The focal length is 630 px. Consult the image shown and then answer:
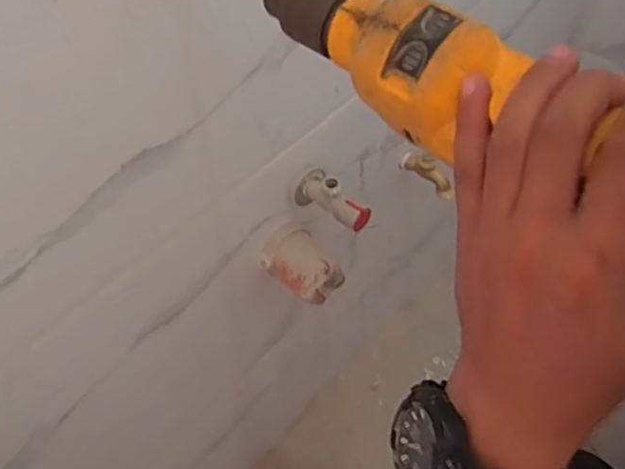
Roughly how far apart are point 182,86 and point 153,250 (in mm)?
154

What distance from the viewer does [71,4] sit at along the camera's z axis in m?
0.384

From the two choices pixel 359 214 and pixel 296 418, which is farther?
pixel 296 418

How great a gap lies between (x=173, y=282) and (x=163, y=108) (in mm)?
191

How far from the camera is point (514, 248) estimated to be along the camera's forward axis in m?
0.235

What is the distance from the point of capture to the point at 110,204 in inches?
19.60

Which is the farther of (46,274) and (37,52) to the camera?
(46,274)

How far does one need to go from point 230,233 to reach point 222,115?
5.35 inches

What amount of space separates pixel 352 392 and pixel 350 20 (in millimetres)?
807

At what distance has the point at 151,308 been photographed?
0.607 metres

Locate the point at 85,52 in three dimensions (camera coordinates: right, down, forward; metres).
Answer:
(-0.142, -0.116, 0.406)

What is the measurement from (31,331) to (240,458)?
523mm

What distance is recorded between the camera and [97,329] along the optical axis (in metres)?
0.571

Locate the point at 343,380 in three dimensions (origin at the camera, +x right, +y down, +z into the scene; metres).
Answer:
(0.053, 0.236, 1.052)

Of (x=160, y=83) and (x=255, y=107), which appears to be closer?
(x=160, y=83)

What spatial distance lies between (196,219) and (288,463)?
0.517 m

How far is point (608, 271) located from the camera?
21.3 centimetres

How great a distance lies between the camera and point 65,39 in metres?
0.393

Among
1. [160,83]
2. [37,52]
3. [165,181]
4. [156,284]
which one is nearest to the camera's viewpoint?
[37,52]

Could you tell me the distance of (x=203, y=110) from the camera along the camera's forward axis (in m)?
0.514

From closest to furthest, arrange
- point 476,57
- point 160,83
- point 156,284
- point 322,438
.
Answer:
point 476,57
point 160,83
point 156,284
point 322,438

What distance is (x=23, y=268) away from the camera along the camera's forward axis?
1.563 ft

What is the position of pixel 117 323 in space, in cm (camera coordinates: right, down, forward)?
(-16.8, 7.6, 58.2)
